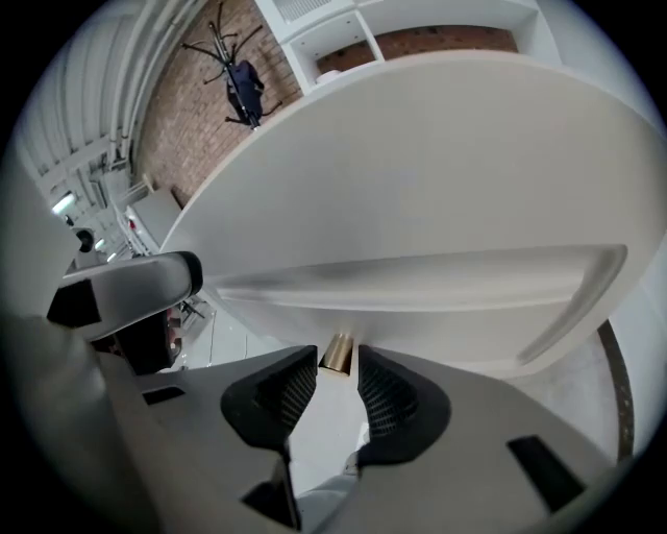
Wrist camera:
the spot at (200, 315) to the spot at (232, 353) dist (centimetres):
94.6
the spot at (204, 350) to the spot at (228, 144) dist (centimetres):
164.6
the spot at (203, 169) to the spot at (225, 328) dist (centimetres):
147.2
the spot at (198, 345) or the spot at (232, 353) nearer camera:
spot at (232, 353)
